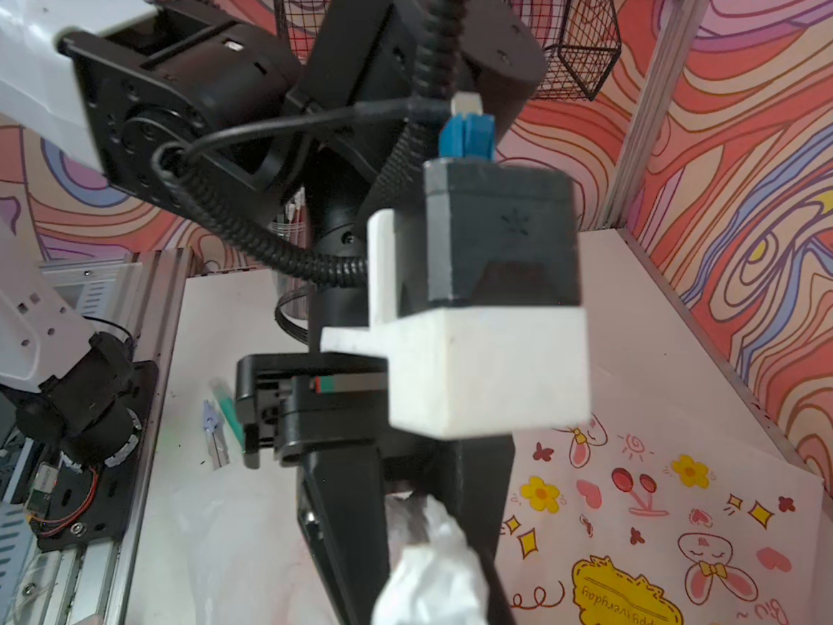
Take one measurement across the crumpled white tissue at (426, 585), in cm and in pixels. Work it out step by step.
True span ≈ 1.7 cm
Edge pixels: (387, 581), (488, 593)
Apparent span = √((488 - 387)² + (593 - 581)²) = 102 px
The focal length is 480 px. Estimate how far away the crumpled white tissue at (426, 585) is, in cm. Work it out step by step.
Depth = focal length · true span / apparent span = 480 · 1.7 / 102 = 8.0 cm
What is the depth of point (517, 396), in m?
0.085
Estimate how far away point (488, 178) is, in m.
0.086
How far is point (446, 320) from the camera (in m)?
0.081
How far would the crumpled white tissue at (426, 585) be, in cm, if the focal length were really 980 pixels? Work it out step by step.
Depth = focal length · true span / apparent span = 980 · 1.7 / 102 = 16.3 cm
